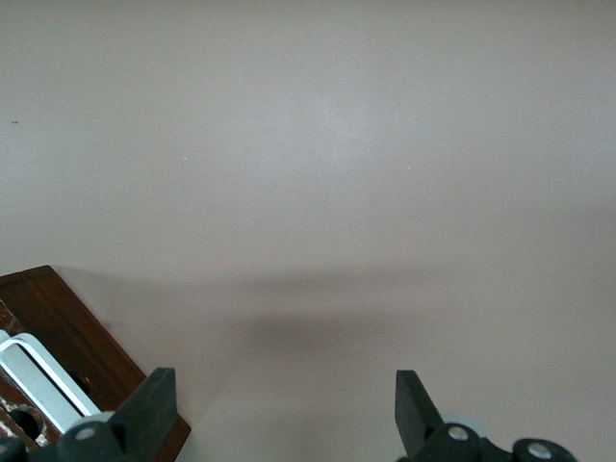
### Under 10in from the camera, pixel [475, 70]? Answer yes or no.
no

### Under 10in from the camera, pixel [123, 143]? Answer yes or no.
no

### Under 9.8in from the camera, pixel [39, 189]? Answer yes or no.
no

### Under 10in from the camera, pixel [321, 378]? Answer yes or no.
no

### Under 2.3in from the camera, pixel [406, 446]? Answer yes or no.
no

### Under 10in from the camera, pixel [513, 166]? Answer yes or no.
no

